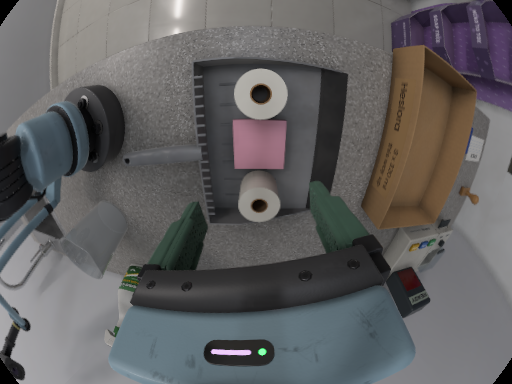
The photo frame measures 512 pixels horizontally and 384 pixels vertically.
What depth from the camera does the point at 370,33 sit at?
2.434 feet

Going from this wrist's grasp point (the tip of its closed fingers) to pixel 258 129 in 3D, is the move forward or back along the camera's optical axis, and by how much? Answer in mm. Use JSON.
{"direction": "forward", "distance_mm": 98}

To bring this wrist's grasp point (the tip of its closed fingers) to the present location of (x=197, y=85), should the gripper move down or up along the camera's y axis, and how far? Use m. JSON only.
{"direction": "up", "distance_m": 0.147}

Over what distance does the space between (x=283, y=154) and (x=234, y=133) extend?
79mm

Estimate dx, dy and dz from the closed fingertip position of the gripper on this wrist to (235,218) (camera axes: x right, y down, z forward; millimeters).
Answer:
(-34, 33, 153)

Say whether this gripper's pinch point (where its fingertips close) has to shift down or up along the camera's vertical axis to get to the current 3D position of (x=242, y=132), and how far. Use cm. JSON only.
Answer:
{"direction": "up", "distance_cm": 9.7}

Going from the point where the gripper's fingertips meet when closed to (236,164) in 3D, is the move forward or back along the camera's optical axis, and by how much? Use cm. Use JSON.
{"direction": "forward", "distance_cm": 12.5}

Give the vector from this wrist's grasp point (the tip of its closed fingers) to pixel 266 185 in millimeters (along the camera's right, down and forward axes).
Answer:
(15, -21, 102)

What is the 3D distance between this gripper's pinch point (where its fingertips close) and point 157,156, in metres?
0.163

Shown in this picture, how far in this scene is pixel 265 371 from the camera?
2.9cm

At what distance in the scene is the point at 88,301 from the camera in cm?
36.4

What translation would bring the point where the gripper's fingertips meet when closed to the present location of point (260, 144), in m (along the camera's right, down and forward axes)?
(0.007, -0.081, 0.109)

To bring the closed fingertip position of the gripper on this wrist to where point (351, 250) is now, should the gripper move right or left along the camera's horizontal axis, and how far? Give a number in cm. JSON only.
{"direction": "right", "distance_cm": 3.6}

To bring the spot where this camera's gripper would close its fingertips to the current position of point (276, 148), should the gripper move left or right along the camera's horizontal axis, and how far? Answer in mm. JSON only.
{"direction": "right", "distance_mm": 31}

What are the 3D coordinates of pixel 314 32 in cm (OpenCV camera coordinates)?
(8.4, -22.9, 18.4)

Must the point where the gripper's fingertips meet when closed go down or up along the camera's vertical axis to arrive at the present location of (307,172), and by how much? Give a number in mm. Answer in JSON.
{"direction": "up", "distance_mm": 44}

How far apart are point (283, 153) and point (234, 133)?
0.257 feet

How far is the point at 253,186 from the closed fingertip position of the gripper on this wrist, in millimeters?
100

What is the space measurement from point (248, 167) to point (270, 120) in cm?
7.9

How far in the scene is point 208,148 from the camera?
275 mm
